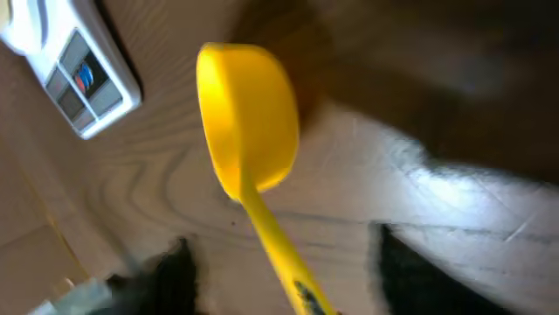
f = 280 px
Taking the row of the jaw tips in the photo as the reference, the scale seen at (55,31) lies above it.
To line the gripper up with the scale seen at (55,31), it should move 0.170 m to the left and 0.068 m up.
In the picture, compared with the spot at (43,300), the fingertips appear higher.
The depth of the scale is 0.214 m.
